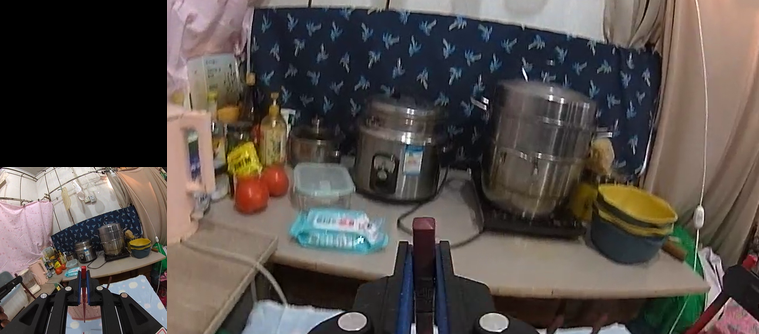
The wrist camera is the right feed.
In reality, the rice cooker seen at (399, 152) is 217 millimeters wide.
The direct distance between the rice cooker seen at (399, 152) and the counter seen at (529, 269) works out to 423 millimeters.
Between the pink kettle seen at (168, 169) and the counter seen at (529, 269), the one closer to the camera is the pink kettle.
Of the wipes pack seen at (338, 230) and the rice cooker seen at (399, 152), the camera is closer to the wipes pack.
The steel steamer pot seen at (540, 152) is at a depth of 819 millimeters.
